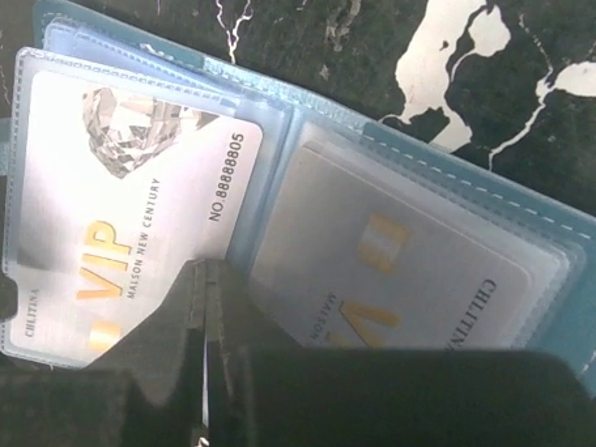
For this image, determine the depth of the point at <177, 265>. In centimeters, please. 14.7 cm
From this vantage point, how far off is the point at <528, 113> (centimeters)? 11.2 cm
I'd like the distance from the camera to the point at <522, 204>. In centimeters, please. 11.4 cm
